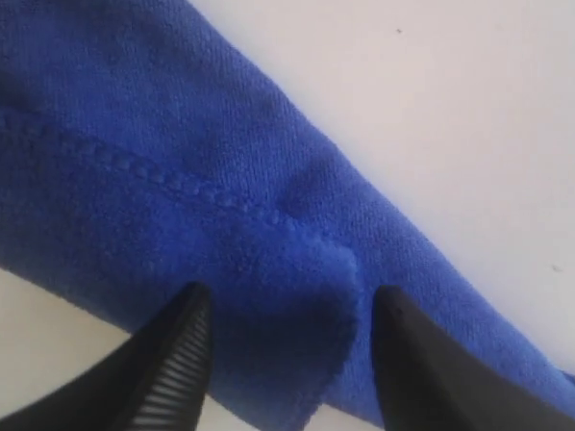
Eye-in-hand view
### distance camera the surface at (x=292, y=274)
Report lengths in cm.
13.0 cm

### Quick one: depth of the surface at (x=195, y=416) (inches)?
4.3 in

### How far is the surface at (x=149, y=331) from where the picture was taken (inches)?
3.6 in

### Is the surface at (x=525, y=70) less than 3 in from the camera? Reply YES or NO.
NO

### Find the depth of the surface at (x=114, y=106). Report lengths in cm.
12.8 cm

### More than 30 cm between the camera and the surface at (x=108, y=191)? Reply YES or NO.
NO

